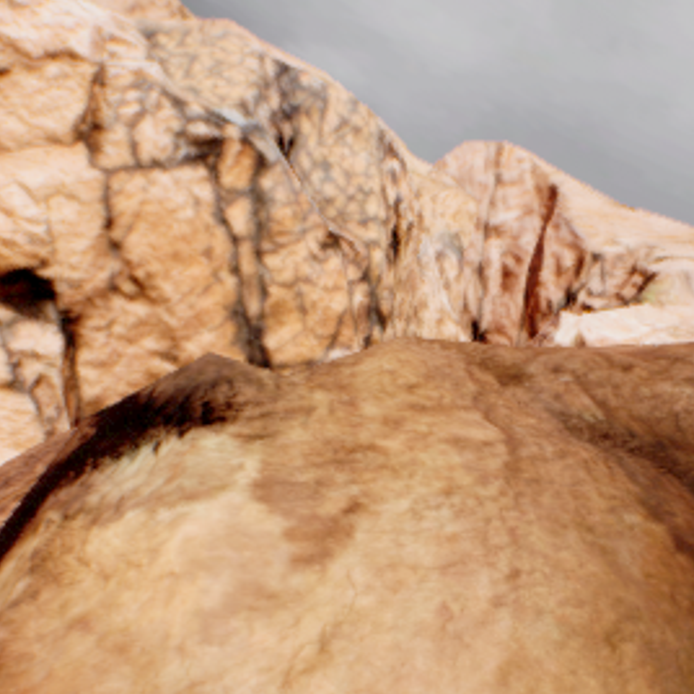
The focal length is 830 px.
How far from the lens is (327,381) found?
4.52m

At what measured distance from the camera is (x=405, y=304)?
41638mm

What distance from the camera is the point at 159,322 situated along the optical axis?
31.1 meters

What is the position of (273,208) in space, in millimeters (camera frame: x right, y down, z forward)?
(-2330, -4703, 32716)

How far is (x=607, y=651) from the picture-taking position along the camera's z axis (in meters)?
2.61

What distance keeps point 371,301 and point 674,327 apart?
13.8 meters

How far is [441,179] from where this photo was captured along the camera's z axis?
176 ft

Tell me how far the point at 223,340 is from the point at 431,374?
91.8 feet

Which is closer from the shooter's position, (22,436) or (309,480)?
(309,480)

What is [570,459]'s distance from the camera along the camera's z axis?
3.81 meters

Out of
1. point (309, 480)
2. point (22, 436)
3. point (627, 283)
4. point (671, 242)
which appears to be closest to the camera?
point (309, 480)

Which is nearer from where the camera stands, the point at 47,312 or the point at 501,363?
the point at 501,363

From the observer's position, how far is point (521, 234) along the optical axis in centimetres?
4968

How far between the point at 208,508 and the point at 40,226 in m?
27.4

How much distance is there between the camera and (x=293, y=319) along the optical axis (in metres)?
33.5

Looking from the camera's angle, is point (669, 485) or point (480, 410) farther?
point (480, 410)

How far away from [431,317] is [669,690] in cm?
4267

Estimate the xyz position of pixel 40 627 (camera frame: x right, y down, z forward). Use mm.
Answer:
(-951, 897, 2734)

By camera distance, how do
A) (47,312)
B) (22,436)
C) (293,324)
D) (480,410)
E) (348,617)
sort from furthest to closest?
(293,324) > (47,312) > (22,436) > (480,410) > (348,617)

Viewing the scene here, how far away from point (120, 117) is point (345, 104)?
9825mm

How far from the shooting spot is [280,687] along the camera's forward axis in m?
2.36

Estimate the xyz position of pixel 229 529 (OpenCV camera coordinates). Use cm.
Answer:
(-39, 63, 291)

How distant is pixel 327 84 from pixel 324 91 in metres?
0.90
